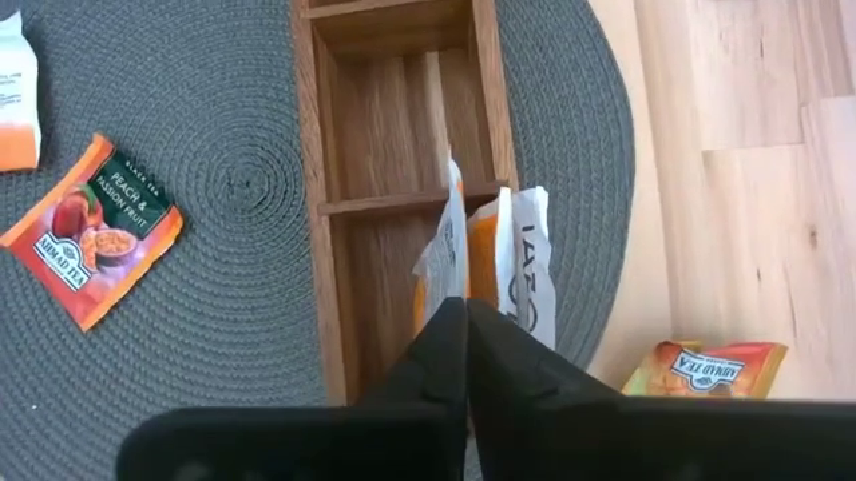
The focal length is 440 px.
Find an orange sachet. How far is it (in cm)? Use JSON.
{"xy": [94, 235], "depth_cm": 21.2}
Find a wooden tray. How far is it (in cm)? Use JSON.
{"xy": [399, 58], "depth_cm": 20.3}
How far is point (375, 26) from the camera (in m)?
0.176
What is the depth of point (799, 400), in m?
0.197
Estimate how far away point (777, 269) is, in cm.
19.6
